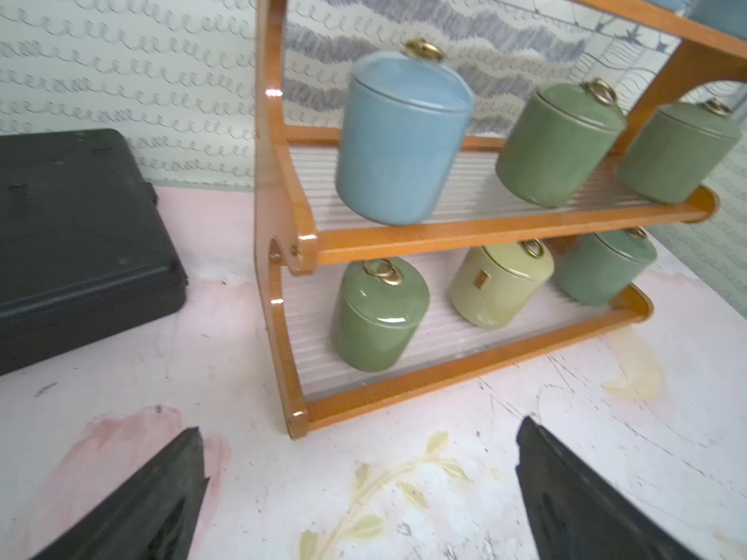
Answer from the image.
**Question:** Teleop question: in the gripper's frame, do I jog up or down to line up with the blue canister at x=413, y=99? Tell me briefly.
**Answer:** Shift up.

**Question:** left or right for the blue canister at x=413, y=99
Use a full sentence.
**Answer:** Measured against the claw, the blue canister at x=413, y=99 lies right.

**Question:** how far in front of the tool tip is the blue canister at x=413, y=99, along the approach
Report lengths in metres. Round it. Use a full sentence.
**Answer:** The forward offset of the blue canister at x=413, y=99 from the gripper's fingertips along the approach axis is 0.12 m.

